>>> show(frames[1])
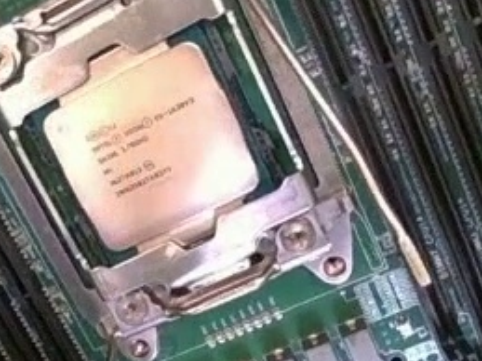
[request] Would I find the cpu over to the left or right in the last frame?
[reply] left
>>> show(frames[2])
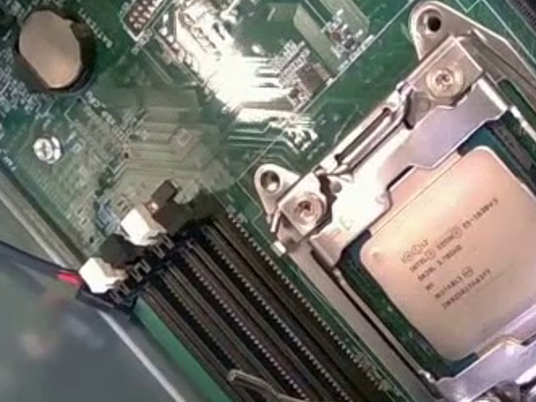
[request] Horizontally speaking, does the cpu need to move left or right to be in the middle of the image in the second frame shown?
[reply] left
